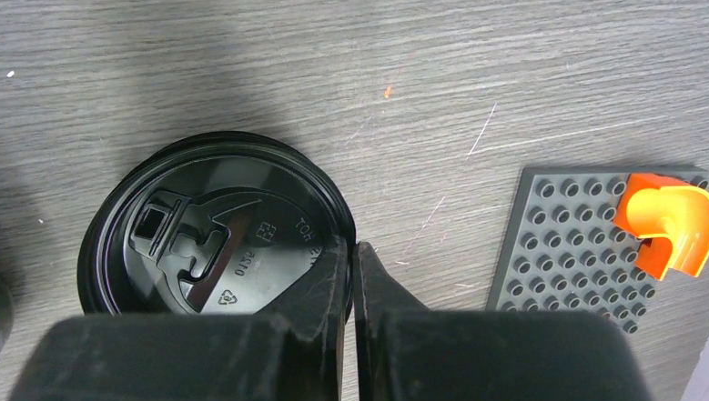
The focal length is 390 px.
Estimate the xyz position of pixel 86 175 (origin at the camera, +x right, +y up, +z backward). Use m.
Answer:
(-0.107, 0.010, -0.157)

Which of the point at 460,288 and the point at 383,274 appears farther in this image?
the point at 460,288

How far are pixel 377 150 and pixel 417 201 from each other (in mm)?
37

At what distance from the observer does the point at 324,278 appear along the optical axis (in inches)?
3.99

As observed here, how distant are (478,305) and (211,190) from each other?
0.18 metres

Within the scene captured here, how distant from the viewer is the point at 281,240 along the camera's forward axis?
5.69 inches

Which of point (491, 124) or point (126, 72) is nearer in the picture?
point (126, 72)

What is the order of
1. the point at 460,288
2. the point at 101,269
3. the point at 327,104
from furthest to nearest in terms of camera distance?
the point at 460,288
the point at 327,104
the point at 101,269

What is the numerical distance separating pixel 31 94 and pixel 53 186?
3.6 centimetres

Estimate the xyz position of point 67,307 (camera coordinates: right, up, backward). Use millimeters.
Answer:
(-130, -49, -178)

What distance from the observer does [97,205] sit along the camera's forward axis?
163mm

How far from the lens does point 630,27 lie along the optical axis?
19.0 cm

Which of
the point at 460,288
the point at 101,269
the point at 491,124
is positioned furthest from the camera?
the point at 460,288

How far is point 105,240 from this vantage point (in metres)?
0.13

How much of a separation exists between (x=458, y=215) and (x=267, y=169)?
11.5 centimetres

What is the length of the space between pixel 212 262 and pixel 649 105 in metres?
0.24

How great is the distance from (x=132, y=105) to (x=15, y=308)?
10.8 cm

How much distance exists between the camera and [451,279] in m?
0.23

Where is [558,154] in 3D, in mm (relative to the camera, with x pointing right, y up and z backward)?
(111, 25, -211)

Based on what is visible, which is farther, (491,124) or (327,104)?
(491,124)

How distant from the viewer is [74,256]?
169 millimetres

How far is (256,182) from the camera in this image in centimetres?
13.9

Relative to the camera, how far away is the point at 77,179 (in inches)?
6.17
